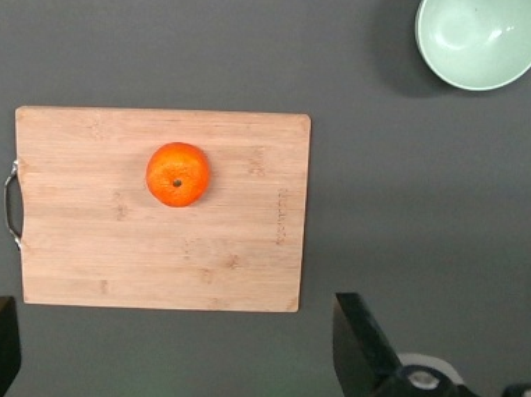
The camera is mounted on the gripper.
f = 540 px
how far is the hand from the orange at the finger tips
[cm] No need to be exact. 39
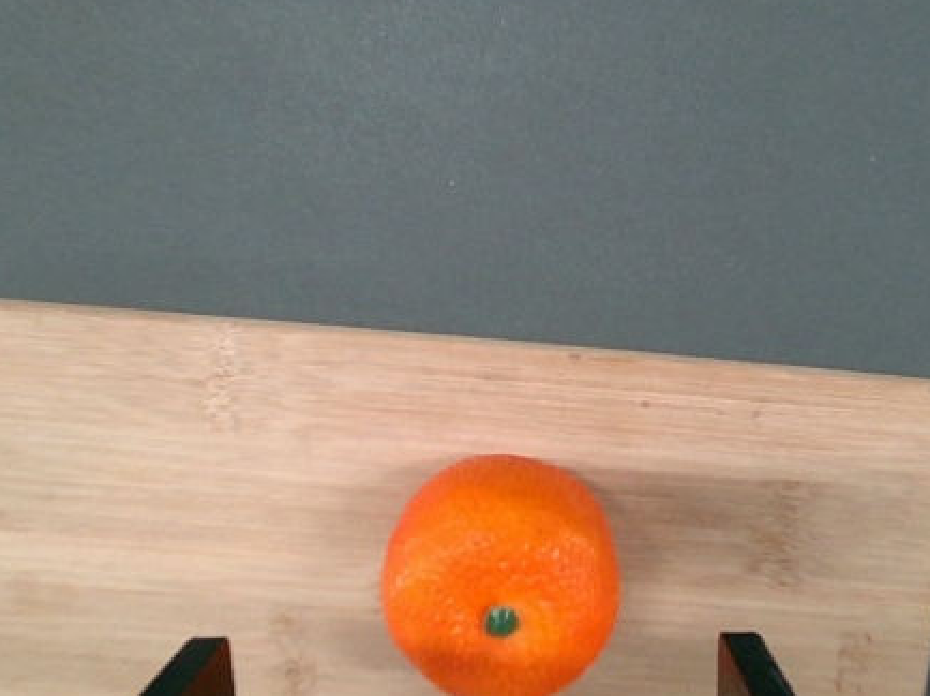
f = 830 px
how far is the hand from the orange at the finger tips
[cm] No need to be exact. 5
